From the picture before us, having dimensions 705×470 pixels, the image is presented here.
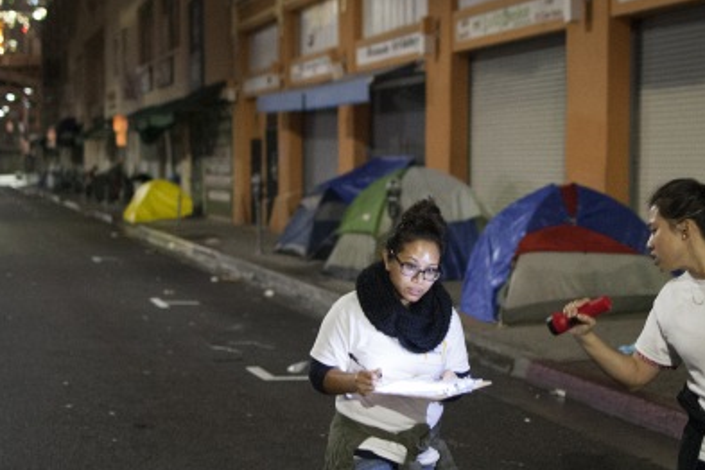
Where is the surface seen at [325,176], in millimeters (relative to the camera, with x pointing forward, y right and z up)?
(30474, -665, 1457)

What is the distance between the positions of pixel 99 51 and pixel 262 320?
59751 millimetres

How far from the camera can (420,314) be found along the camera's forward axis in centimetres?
418

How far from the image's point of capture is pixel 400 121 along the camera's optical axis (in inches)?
995

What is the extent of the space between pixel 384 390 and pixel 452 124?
17.4 meters

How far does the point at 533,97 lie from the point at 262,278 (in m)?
5.54

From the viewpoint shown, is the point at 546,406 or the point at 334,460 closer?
the point at 334,460

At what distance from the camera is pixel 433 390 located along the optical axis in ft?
13.2

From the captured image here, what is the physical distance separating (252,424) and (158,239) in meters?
22.4

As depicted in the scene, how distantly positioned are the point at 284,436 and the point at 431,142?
45.9 feet

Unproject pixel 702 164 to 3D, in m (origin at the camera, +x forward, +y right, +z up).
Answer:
(14.68, 4.30, 0.87)

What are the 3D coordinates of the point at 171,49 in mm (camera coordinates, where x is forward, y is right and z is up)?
(46375, -6808, 6990)

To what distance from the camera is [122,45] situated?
60.0 metres

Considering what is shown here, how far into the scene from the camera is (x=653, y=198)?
391 cm

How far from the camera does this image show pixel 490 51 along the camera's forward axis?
2053 cm

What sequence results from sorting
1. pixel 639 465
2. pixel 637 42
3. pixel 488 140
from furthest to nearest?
1. pixel 488 140
2. pixel 637 42
3. pixel 639 465

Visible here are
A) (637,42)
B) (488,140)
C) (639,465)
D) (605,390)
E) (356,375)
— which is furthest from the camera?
(488,140)

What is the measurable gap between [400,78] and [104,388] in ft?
44.9

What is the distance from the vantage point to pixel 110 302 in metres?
17.0

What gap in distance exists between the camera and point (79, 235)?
108 feet

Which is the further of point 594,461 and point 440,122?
point 440,122

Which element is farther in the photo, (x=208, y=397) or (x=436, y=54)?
(x=436, y=54)

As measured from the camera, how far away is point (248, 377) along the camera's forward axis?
36.0 ft
